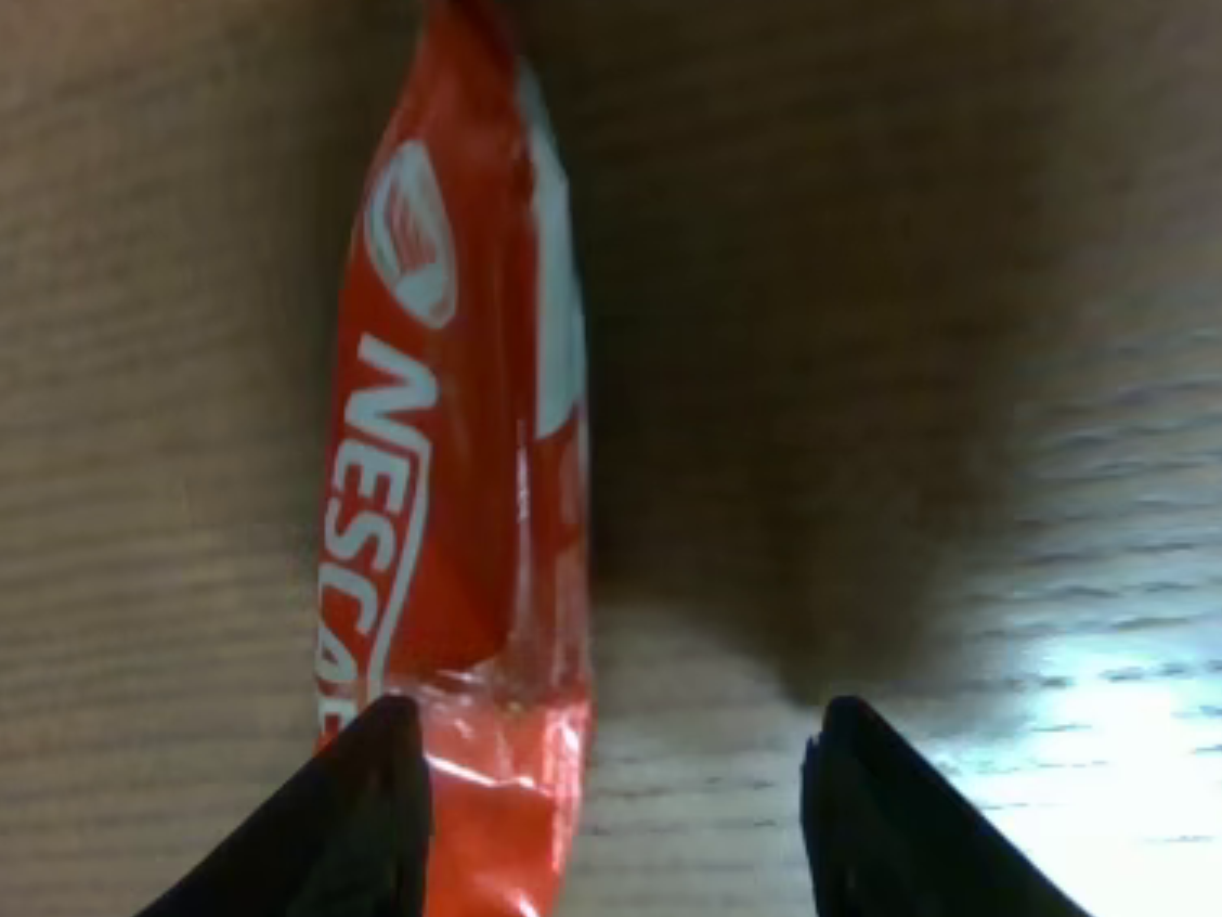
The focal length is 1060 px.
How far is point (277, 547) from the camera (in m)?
0.112
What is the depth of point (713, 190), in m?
0.093
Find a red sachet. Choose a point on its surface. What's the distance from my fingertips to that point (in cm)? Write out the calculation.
Where the fingertips would meet: at (596, 755), depth ≈ 9.5 cm
Red sachet: at (453, 450), depth ≈ 8.8 cm
Forward = object depth - fingertip depth = 8.8 - 9.5 = -0.7 cm
Right of the fingertips ≈ -1.2 cm
Down from the fingertips ≈ -2.8 cm
Distance = sqrt(forward^2 + right^2 + down^2) = sqrt((-0.7)^2 + (-1.2)^2 + (-2.8)^2) = 3.1 cm
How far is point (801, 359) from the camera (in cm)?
9.5
